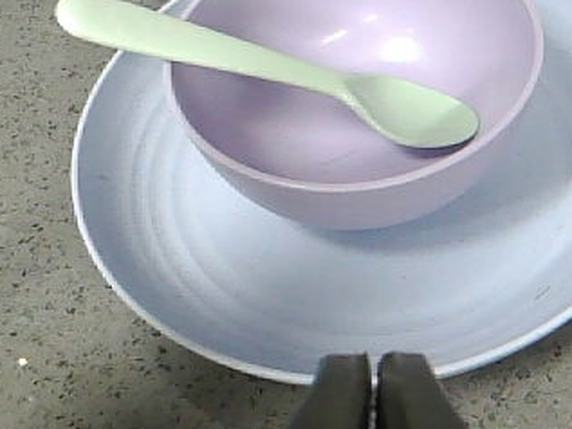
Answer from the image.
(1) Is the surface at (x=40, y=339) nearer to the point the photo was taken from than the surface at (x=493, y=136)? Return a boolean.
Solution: false
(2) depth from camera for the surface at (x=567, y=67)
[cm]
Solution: 36.7
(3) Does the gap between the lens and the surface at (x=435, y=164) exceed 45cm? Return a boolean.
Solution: false
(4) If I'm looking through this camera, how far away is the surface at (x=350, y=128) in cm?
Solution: 37.3
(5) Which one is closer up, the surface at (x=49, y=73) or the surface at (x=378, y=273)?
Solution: surface at (x=378, y=273)
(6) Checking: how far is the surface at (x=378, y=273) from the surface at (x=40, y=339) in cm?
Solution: 12.9
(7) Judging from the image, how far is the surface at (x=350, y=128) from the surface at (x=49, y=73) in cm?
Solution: 15.8
